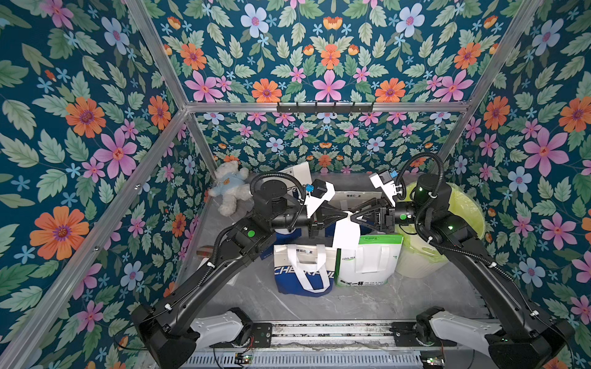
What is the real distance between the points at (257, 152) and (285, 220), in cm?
70.5
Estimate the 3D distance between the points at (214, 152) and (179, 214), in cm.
36.7
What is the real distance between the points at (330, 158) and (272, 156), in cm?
30.0
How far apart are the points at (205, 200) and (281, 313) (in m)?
0.687
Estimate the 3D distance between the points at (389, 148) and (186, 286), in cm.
103.7
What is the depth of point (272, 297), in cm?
83.9
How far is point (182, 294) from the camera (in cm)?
40.9
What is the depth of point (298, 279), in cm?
70.2
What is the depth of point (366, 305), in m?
0.820
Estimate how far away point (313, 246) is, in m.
0.693
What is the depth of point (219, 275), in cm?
43.4
